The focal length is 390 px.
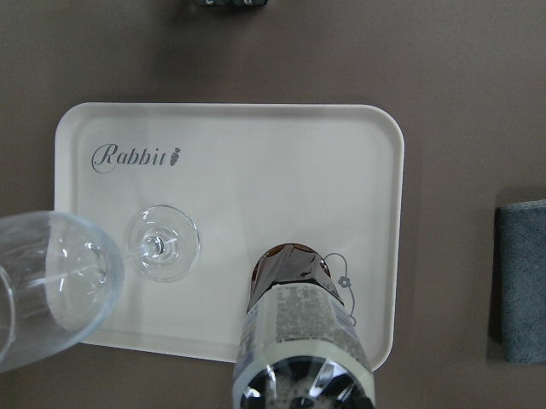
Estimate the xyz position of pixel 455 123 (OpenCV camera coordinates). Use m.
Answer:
(0.144, -0.064, 0.313)

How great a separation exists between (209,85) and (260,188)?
0.333 ft

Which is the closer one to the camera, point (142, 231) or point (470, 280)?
point (470, 280)

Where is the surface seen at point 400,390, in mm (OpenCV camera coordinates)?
(106, 157, 330)

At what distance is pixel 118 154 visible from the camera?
36.3 cm

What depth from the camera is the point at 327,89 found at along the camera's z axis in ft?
1.079

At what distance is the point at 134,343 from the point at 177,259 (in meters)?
0.091

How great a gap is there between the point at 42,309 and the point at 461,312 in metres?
0.296

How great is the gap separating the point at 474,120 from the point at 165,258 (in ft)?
0.935

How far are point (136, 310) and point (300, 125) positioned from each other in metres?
0.226

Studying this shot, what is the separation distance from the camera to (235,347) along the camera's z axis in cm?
35.0

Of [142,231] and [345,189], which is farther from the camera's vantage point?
[142,231]

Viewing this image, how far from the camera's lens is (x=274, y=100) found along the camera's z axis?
0.337 m

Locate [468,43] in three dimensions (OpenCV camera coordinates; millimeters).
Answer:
(152, -126, 308)

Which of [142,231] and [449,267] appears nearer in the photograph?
[449,267]

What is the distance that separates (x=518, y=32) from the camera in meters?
0.301

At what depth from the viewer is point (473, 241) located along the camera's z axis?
31.5 cm

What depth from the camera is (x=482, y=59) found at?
0.307m

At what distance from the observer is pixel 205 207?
35.1 cm

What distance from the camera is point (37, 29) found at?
1.227ft

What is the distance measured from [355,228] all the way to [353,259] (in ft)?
0.085
